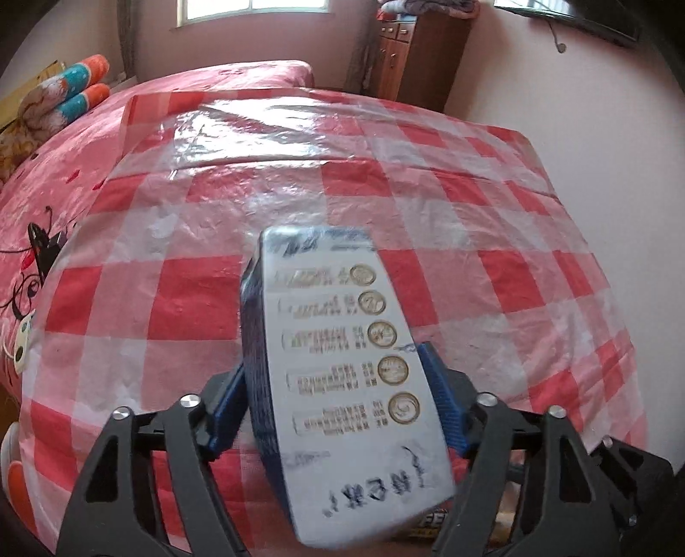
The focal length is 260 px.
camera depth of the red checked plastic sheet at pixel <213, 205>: 6.9 in
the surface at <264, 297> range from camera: 3.8 in
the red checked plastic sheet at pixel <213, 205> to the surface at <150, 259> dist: 2.4 in
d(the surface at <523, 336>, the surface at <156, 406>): 9.0 in
